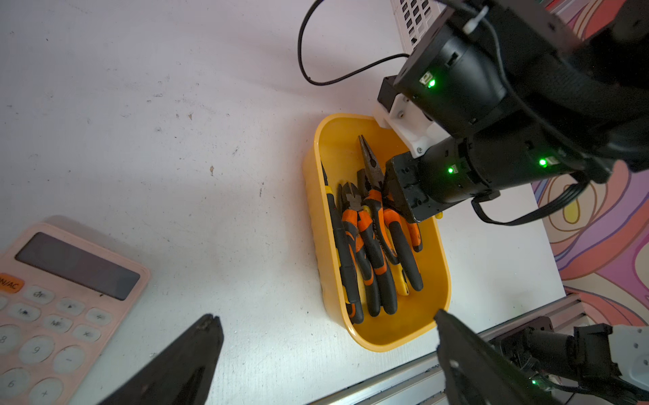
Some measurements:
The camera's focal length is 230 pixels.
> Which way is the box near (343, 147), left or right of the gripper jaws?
right
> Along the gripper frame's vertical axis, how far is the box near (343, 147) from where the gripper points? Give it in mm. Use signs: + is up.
2
